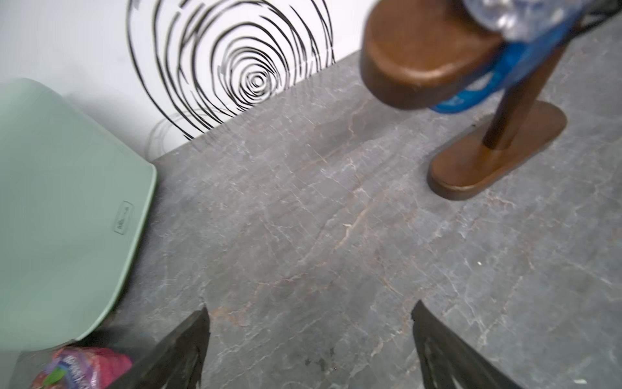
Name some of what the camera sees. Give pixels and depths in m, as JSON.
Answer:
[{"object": "mint-green toaster", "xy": [67, 208], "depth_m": 0.210}]

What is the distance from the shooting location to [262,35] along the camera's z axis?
0.343 metres

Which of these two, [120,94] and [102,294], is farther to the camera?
[120,94]

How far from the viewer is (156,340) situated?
0.215m

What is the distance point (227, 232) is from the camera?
0.255 metres

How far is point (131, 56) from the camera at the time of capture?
307 mm

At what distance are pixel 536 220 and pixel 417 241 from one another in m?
0.089

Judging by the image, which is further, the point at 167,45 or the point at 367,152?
the point at 167,45

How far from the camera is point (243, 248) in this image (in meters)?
0.238

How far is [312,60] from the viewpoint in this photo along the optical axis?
39.2 cm

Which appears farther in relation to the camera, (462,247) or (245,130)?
(245,130)

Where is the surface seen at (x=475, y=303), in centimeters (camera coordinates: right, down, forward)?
(12.0, 7.2, 15.7)

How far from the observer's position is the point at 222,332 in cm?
20.0

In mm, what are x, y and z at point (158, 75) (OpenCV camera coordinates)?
(-230, -173, 332)

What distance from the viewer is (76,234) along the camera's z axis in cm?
21.3

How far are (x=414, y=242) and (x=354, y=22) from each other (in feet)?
1.202

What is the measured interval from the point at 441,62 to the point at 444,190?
143mm

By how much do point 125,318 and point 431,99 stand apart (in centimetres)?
33.3
